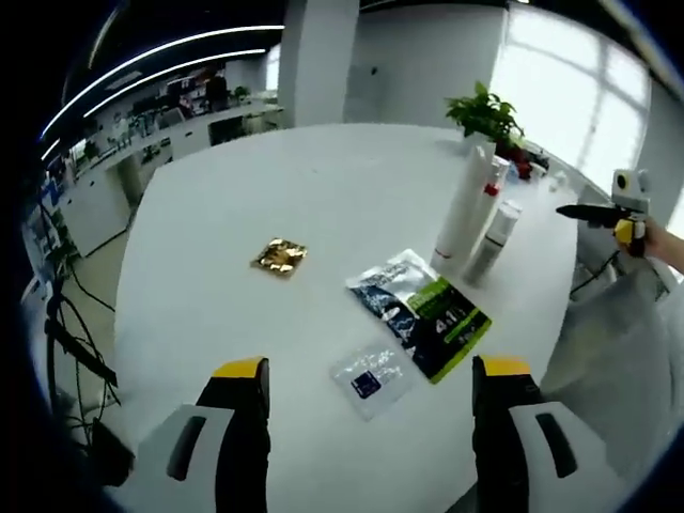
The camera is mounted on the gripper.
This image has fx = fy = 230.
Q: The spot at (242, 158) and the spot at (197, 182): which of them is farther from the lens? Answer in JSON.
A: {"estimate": "spot at (242, 158)"}
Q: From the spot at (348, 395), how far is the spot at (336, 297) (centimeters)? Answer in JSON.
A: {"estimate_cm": 11.5}
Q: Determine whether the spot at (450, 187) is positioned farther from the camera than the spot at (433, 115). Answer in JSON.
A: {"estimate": false}
